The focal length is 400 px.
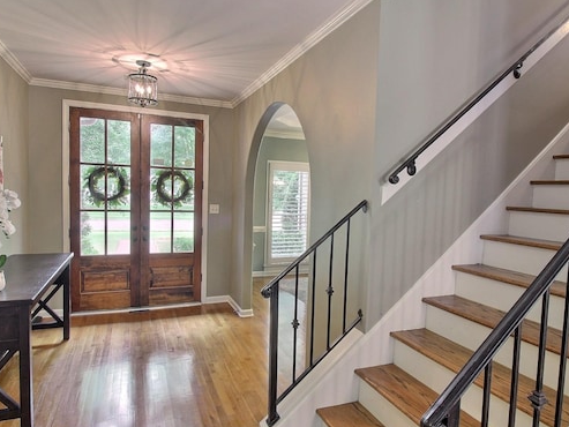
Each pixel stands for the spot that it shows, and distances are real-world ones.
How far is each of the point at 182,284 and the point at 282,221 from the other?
2.57 meters

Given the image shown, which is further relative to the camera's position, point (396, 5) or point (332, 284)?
point (332, 284)

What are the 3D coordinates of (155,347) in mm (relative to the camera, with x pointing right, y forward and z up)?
(-1208, 3734, -1263)

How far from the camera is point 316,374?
2.18 meters

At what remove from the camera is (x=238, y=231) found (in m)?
4.97

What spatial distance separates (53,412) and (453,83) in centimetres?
331

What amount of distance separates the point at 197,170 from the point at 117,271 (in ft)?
5.08

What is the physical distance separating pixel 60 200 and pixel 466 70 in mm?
4217

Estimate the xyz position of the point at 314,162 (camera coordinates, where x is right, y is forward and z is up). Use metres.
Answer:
(0.22, 2.87, 0.37)

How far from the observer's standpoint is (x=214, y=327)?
14.2ft

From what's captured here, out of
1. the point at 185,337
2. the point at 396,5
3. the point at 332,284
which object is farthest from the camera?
the point at 185,337

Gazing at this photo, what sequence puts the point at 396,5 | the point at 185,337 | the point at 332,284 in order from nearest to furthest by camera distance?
the point at 396,5
the point at 332,284
the point at 185,337

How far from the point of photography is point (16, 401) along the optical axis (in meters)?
2.72

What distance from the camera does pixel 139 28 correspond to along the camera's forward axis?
2900 millimetres

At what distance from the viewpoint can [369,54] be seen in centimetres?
224

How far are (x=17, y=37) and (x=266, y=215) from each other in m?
4.49

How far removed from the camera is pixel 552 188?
2.53 metres

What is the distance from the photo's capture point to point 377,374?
83.8 inches

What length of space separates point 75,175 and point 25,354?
2642mm

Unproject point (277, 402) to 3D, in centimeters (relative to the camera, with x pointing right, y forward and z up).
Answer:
(-4, 214, -103)

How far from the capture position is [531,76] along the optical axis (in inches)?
102

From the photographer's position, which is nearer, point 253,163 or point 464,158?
point 464,158
